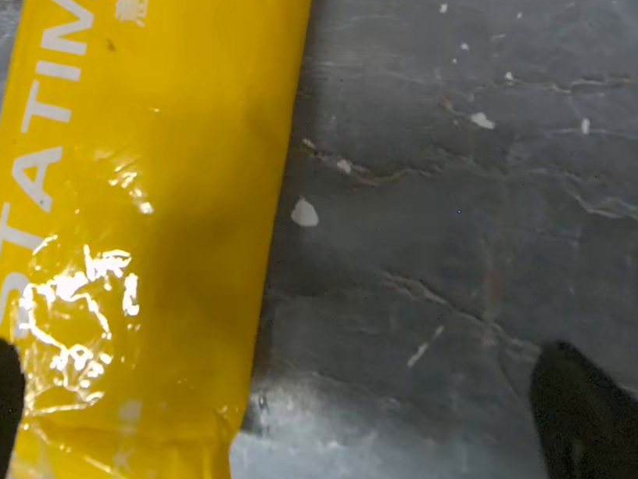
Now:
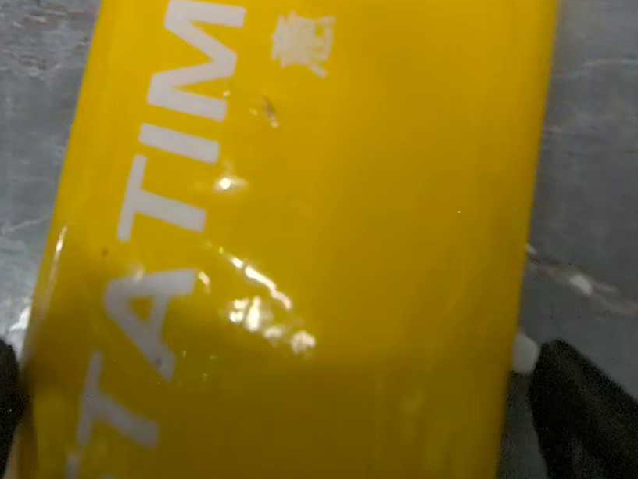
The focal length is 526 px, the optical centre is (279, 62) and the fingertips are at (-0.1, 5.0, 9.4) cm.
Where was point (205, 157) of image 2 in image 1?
[72, 78]
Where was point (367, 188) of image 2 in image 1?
[164, 92]
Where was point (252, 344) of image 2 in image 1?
[97, 190]
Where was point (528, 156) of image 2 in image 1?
[284, 79]
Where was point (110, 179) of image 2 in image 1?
[19, 96]
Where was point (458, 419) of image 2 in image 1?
[232, 241]
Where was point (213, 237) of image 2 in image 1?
[75, 126]
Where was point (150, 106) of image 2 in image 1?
[43, 49]
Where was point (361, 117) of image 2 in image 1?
[163, 51]
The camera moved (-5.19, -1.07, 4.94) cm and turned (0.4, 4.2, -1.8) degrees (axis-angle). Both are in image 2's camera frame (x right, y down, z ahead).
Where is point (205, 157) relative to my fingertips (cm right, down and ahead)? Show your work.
Same point in image 1: (72, 78)
Lens distortion: small
Without the rotation = (72, 78) rotated by (-0.4, -4.2, 1.8) degrees = (26, 75)
Shift in x = 26 - 205 = -179 px
Pixels from centre = 26 - 279 = -253 px
Depth = (focal length * move right - pixels from centre * move ahead) / shift = (526 * (-5.19) - (-253) * 4.94) / (-179) = (-2729.94 - (-1249.82)) / (-179) = -1480.12 / (-179) = 8.3 cm
Right of the camera = (x - centre x) * depth / focal length = (205 - 279) * 8.3 / 526 = -1.2 cm
Down from the camera = (y - centre y) * depth / focal length = (157 - 62) * 8.3 / 526 = 1.5 cm
From the fingertips = (right, down, depth) - fingertips = (-1.2, 1.5, 8.3) - (-0.1, 5.0, 9.4) = (-1.1, -3.5, -1.1) cm
Is that point where the fingertips would close? no
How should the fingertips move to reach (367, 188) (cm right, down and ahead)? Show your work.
Same point in image 1: (164, 92)
Lens distortion: small
Without the rotation = (164, 92) rotated by (-0.4, -4.2, 1.8) degrees = (122, 92)
Shift in x = 122 - 367 = -245 px
Pixels from centre = 122 - 279 = -157 px
Depth = (focal length * move right - pixels from centre * move ahead) / shift = (526 * (-5.19) - (-157) * 4.94) / (-245) = (-2729.94 - (-775.58)) / (-245) = -1954.36 / (-245) = 8.0 cm
Right of the camera = (x - centre x) * depth / focal length = (367 - 279) * 8.0 / 526 = 1.3 cm
Down from the camera = (y - centre y) * depth / focal length = (188 - 62) * 8.0 / 526 = 1.9 cm
From the fingertips = (right, down, depth) - fingertips = (1.3, 1.9, 8.0) - (-0.1, 5.0, 9.4) = (1.4, -3.1, -1.4) cm
Is that point where the fingertips would close? no
